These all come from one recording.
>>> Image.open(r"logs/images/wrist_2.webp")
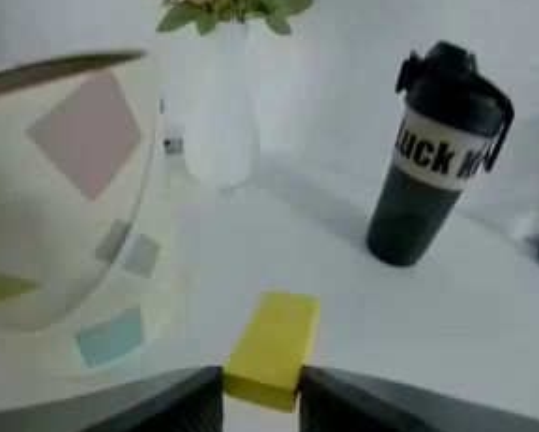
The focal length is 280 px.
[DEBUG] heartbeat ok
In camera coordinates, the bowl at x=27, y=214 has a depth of ten centimetres.
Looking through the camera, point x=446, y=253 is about thirty-two centimetres away.
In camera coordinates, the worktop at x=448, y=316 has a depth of twenty-five centimetres.
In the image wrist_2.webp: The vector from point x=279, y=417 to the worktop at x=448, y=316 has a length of nineteen centimetres.
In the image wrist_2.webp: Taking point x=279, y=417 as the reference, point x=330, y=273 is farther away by eleven centimetres.
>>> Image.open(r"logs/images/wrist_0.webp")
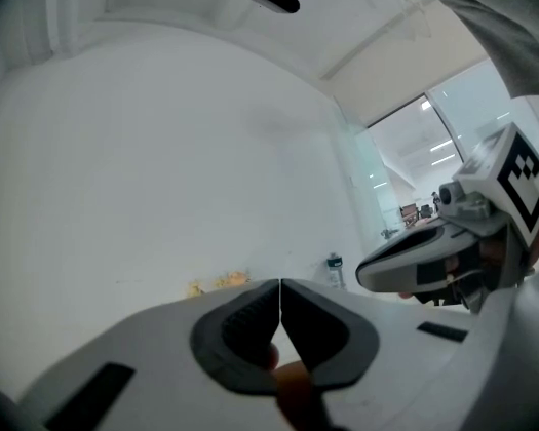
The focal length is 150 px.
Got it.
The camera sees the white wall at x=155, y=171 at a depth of forty-one centimetres.
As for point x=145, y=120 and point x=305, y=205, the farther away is point x=305, y=205.
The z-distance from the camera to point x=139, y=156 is thirty-nine centimetres.
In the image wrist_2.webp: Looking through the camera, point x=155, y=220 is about seventeen centimetres away.
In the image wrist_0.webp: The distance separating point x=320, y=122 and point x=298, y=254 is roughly one hundred seven centimetres.
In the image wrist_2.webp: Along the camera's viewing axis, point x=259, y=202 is thirty-seven centimetres out.
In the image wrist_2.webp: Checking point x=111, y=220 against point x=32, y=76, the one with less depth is point x=111, y=220.
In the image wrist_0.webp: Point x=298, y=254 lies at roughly sixty-two centimetres from the camera.
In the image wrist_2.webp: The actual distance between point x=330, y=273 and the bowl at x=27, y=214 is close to twenty-five centimetres.
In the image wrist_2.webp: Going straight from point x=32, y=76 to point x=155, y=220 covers eighteen centimetres.
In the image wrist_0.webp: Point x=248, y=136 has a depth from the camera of sixty-five centimetres.
